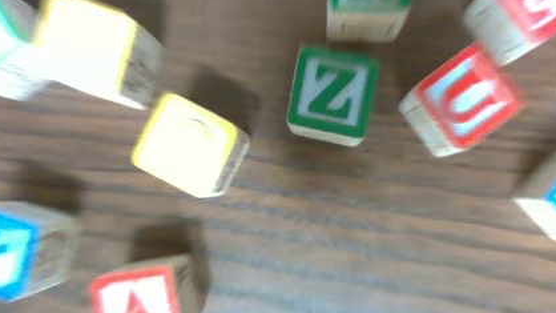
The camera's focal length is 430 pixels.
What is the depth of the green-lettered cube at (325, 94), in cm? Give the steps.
Actual size ≈ 2.9 cm
Edges: (293, 88), (371, 104)
Apparent size = √((371 − 293)² + (104 − 88)²) = 80 px
Distance from the camera = focal length × actual size / apparent size = 430 × 2.9 / 80 = 15.6 cm
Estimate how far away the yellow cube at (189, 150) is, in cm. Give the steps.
Actual size ≈ 3.0 cm
Edges: (173, 185), (209, 111)
Apparent size = √((209 − 173)² + (185 − 111)²) = 82 px
Distance from the camera = focal length × actual size / apparent size = 430 × 3.0 / 82 = 15.7 cm
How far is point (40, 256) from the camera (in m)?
0.165
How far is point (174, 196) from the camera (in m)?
0.190
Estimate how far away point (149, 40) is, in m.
0.171
